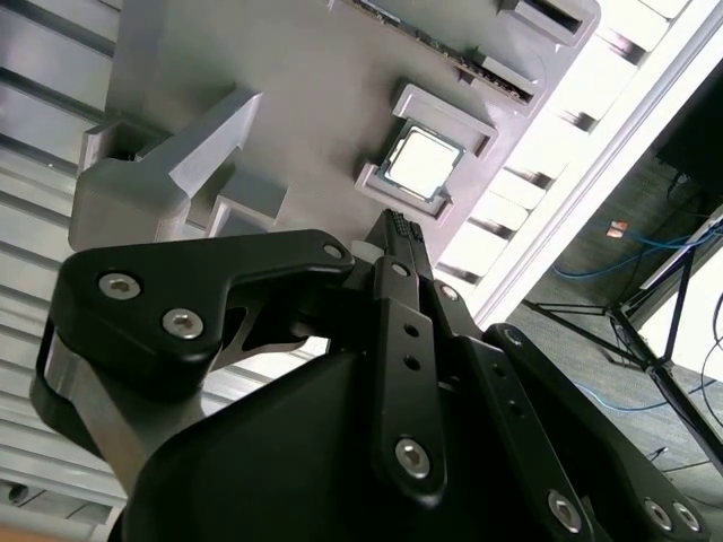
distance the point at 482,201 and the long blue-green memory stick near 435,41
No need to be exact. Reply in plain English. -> The vector from the point at 482,201 to the long blue-green memory stick near 435,41 has a length of 102 mm.
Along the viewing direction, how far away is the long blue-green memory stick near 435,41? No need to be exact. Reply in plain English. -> The long blue-green memory stick near 435,41 is at a depth of 220 mm.
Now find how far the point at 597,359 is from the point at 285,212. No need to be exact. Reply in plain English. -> A straight line from the point at 285,212 to the point at 597,359 would be 1532 mm long.
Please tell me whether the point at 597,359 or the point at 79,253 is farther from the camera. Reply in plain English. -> As for the point at 597,359 and the point at 79,253, the farther away is the point at 597,359.
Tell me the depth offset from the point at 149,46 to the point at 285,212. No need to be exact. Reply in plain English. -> With the point at 149,46 set to zero depth, the point at 285,212 sits at 49 mm.
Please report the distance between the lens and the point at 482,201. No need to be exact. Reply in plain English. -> The photo places the point at 482,201 at a depth of 281 mm.
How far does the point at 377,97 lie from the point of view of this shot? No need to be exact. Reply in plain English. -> The point at 377,97 sits 244 mm from the camera.
